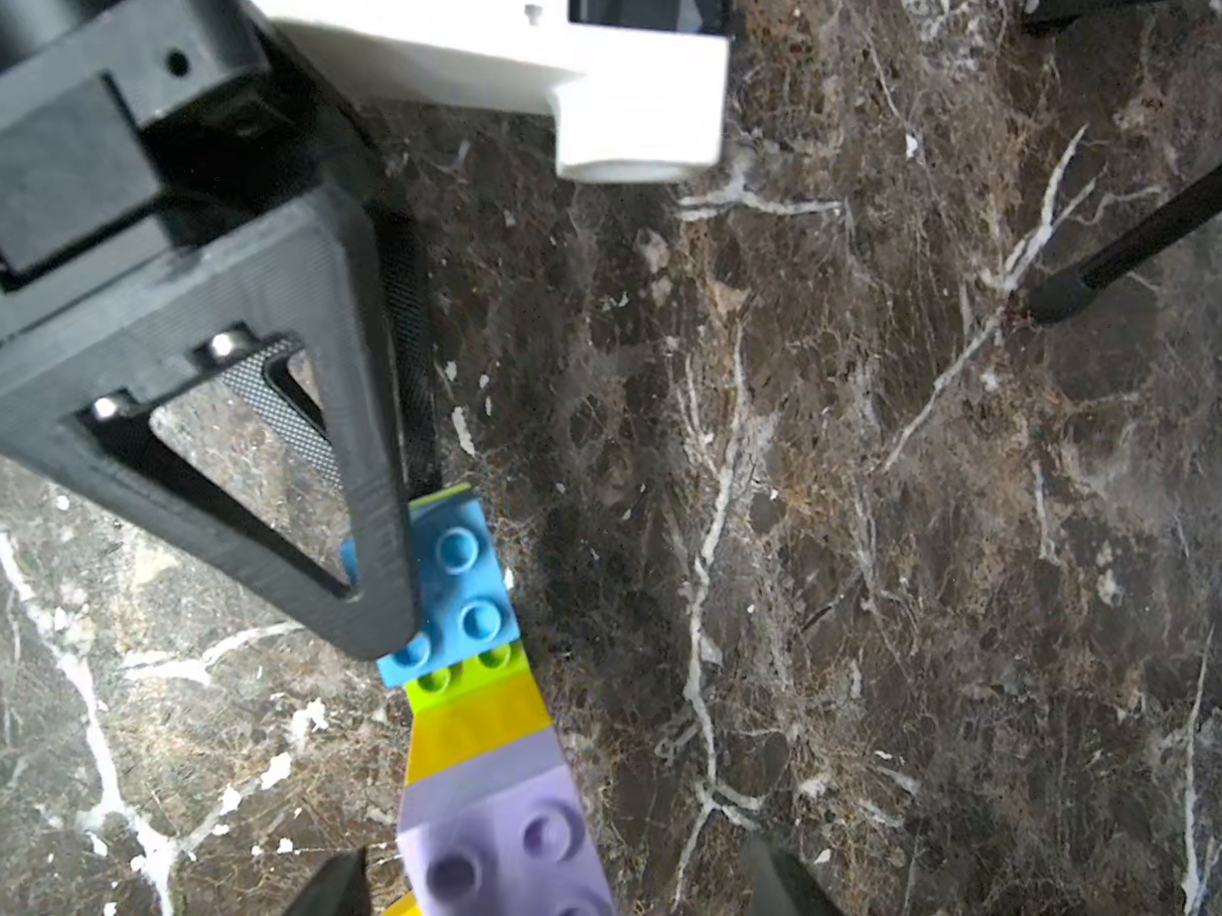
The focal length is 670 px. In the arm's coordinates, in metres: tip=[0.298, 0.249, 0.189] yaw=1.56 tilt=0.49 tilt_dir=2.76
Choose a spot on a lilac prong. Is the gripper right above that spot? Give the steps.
Lilac prong: pixel (513, 861)
Going straight down, the gripper lands at: (524, 804)
Error right in the image: about -0.002 m
Error up in the image: about -0.010 m
Image right, in the arm's axes = (cos(yaw), sin(yaw)) = (cos(1.56), sin(1.56)) = (0.011, 1.000)
Image up, in the arm's axes = (-sin(yaw), cos(yaw)) = (-1.000, 0.011)
Move = error right * image right + error up * image up = -0.002 * (0.011, 1.000) + (-0.010) * (-1.000, 0.011) = (0.010, -0.002) m
Target = tip + move = (0.298, 0.249) + (0.010, -0.002) = (0.308, 0.247) m
Distance to move = sqrt(0.010^2 + (-0.002)^2) = 0.010 m
Lined up (within 0.02 m)? 0.010 < 0.02, so yes
